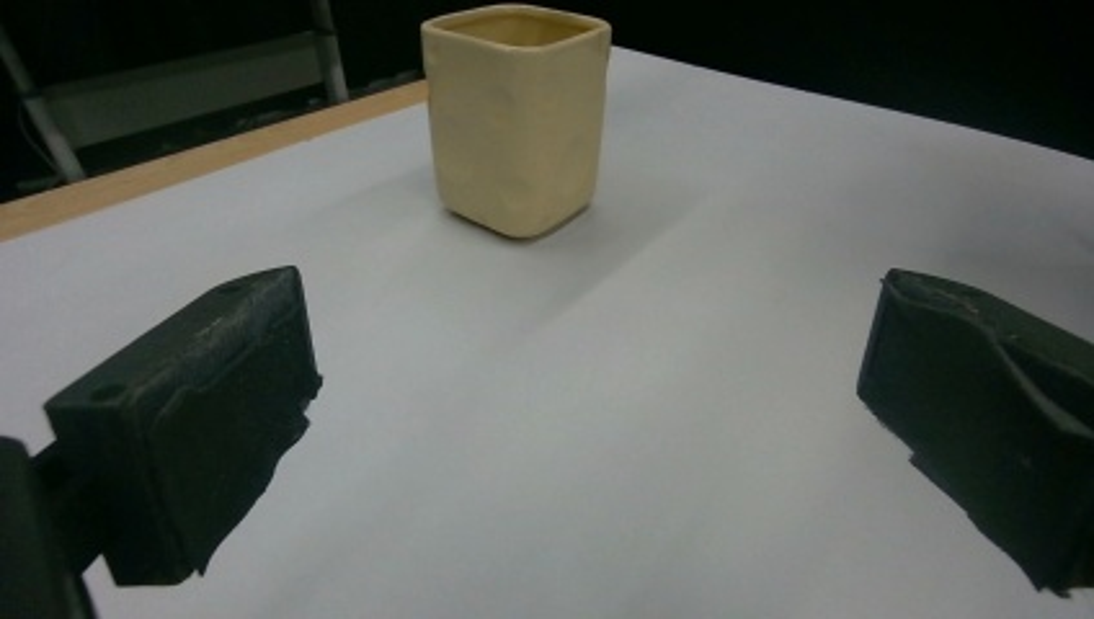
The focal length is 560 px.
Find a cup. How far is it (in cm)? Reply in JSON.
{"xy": [514, 58], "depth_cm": 26.5}
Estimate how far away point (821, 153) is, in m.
0.447
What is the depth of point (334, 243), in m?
0.329
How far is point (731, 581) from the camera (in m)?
0.183
